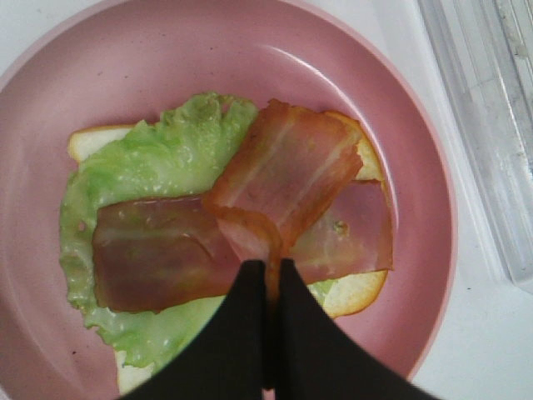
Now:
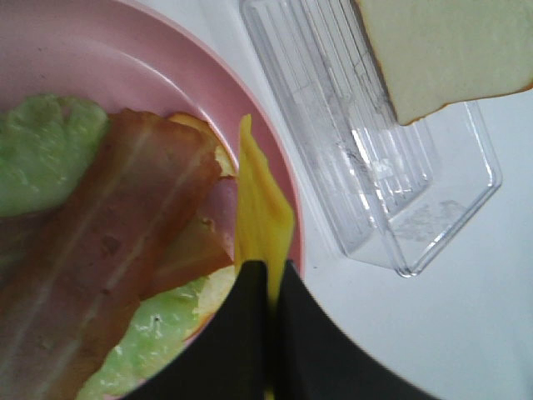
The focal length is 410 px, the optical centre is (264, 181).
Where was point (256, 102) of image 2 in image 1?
[415, 101]
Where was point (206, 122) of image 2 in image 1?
[358, 121]
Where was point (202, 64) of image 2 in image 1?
[360, 60]
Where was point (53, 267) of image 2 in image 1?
[198, 246]
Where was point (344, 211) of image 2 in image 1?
[519, 232]
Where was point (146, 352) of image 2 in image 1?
hidden
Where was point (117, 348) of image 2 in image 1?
hidden
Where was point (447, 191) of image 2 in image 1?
out of view
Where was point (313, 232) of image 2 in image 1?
[473, 251]
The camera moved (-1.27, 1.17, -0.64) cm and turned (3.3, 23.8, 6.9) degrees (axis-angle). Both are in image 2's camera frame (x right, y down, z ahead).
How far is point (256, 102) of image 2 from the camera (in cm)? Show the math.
Same point in image 1: (415, 101)
Lens distortion: small
Corrected for the turn = (415, 101) rotated by (-3.3, -23.8, -6.9) degrees = (230, 123)
Disparity in x = 230 - 256 = -26 px
Pixels from centre = 230 - 264 = -34 px
Depth = (focal length · move right - pixels from centre · move ahead) / disparity = (410 · (-1.27) - (-34) · (-0.64)) / (-26) = (-520.7 - 21.76) / (-26) = -542.46 / (-26) = 20.9 cm
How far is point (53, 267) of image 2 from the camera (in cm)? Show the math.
Same point in image 1: (198, 246)
Lens distortion: small
Corrected for the turn = (198, 246) rotated by (-3.3, -23.8, -6.9) degrees = (9, 305)
Disparity in x = 9 - 53 = -44 px
Pixels from centre = 9 - 264 = -255 px
Depth = (focal length · move right - pixels from centre · move ahead) / disparity = (410 · (-1.27) - (-255) · (-0.64)) / (-44) = (-520.7 - 163.2) / (-44) = -683.9 / (-44) = 15.5 cm
